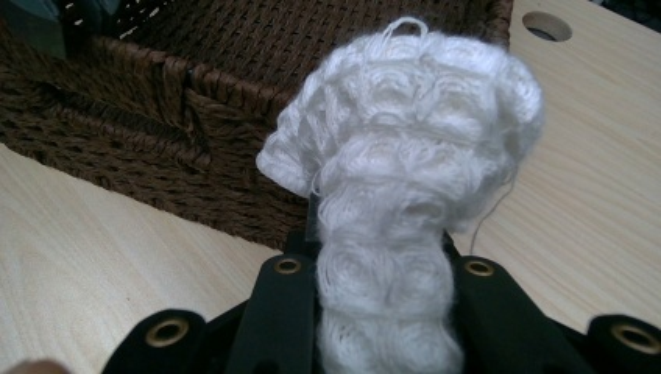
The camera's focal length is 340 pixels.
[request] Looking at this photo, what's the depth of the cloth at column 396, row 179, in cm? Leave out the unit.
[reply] 6.7
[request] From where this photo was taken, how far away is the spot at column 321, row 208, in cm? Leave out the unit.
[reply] 7.6
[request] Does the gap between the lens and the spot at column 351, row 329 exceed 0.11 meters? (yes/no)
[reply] No.
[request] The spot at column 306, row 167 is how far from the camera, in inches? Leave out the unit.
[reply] 3.4
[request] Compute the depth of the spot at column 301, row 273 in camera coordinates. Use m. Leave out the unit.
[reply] 0.072
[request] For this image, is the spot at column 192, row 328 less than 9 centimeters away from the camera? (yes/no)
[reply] Yes.
